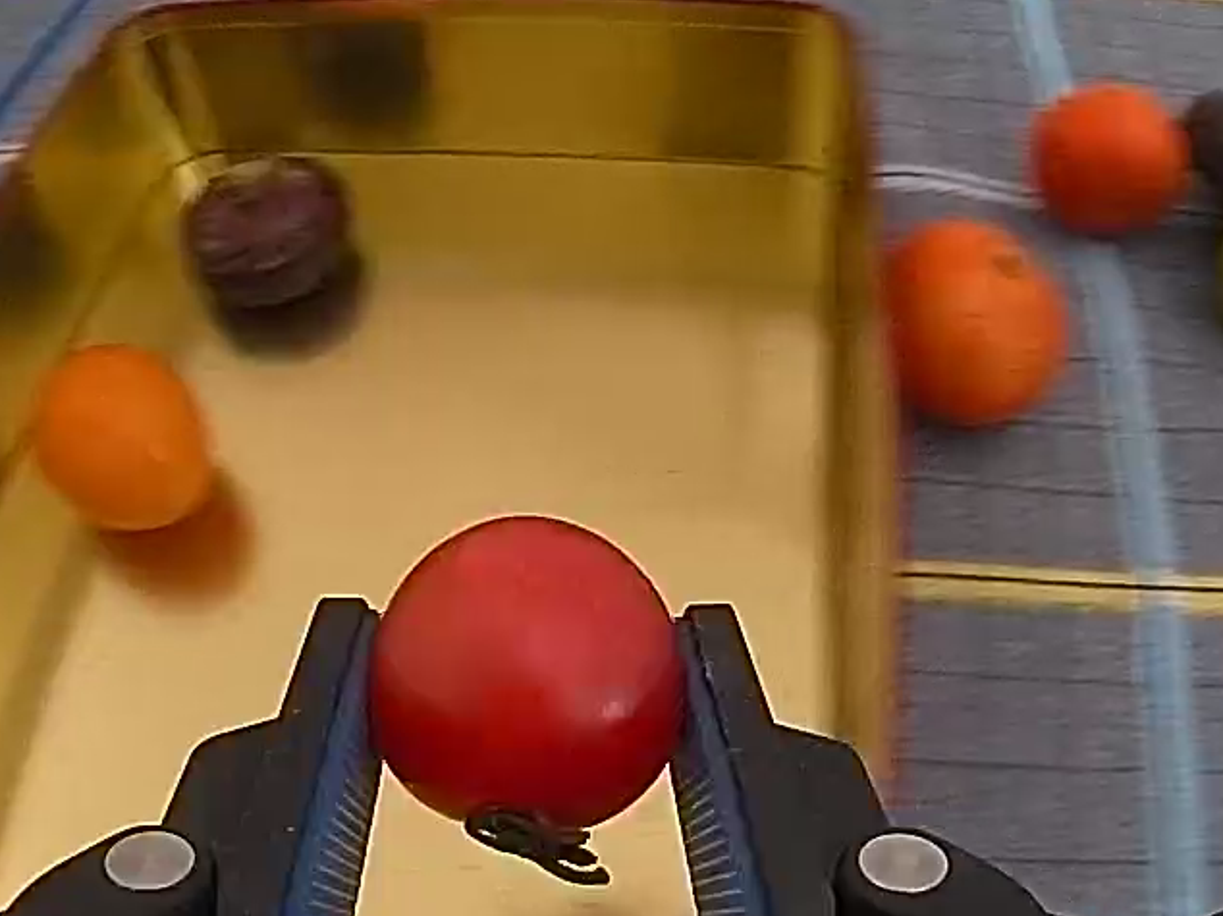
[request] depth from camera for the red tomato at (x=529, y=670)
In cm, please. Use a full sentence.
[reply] The red tomato at (x=529, y=670) is at a depth of 10.0 centimeters.
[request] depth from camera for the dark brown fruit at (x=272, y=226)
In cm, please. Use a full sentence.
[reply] The dark brown fruit at (x=272, y=226) is at a depth of 25.5 centimeters.
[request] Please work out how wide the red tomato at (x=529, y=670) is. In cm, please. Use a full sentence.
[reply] From the image, the width of the red tomato at (x=529, y=670) is estimated at 2.8 centimeters.
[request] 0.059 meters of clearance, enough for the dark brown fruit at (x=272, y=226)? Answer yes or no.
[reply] Yes.
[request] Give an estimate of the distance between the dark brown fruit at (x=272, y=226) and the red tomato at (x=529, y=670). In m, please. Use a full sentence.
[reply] The straight-line distance between the dark brown fruit at (x=272, y=226) and the red tomato at (x=529, y=670) is 0.173 meters.
